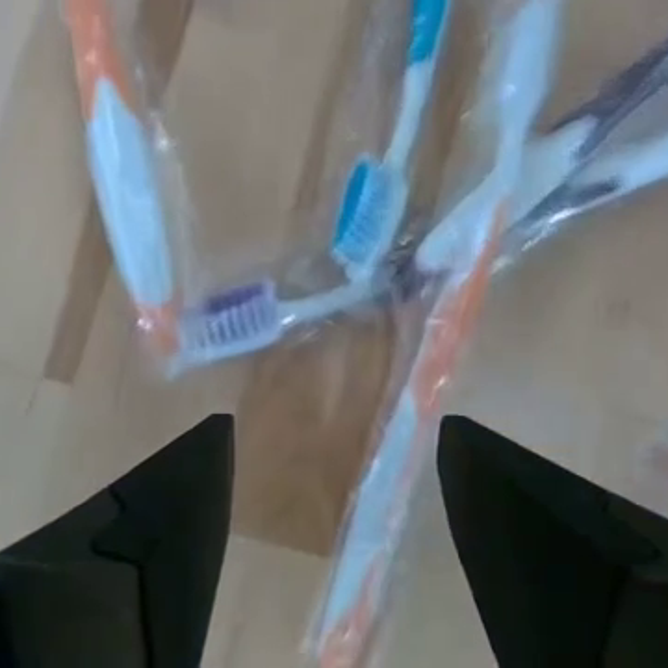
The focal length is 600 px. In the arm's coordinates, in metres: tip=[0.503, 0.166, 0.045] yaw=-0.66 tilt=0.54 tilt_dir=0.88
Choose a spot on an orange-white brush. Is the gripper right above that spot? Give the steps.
Orange-white brush: pixel (418, 401)
Going straight down, the gripper lands at: (317, 440)
Offset right in the picture ≈ 0.025 m
Offset up in the picture ≈ 0.009 m
Picture right, in the arm's axes = (cos(yaw), sin(yaw)) = (cos(-0.66), sin(-0.66)) = (0.790, -0.613)
Picture up, in the arm's axes = (-sin(yaw), cos(yaw)) = (0.613, 0.790)
Move = offset right · picture right + offset up · picture up = 0.025 · (0.790, -0.613) + 0.009 · (0.613, 0.790) = (0.025, -0.008) m
Goal = tip + move = (0.503, 0.166) + (0.025, -0.008) = (0.528, 0.158) m
Distance to move = √(0.025² + (-0.008)²) = 0.026 m
Lined up (within 0.02 m)? 0.026 ≥ 0.02, so no
